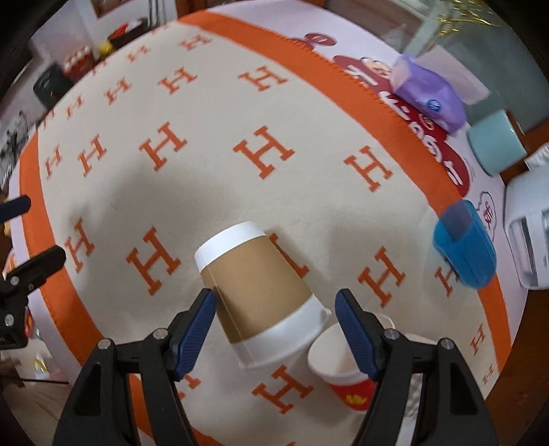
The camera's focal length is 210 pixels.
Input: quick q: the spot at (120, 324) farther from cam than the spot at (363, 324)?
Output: Yep
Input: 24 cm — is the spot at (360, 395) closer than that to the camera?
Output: Yep
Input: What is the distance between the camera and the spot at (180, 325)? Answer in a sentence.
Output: The distance between the lens and the spot at (180, 325) is 8.3 cm.
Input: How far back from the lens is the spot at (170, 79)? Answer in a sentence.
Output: The picture puts the spot at (170, 79) at a depth of 19.8 cm.
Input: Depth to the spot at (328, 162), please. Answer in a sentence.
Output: The z-distance from the camera to the spot at (328, 162) is 19.9 cm.
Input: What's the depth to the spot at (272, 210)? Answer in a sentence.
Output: From where the picture was taken, the spot at (272, 210) is about 18.5 cm away.
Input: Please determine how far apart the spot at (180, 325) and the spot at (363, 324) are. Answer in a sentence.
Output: From the spot at (180, 325) to the spot at (363, 324) it is 8.4 cm.
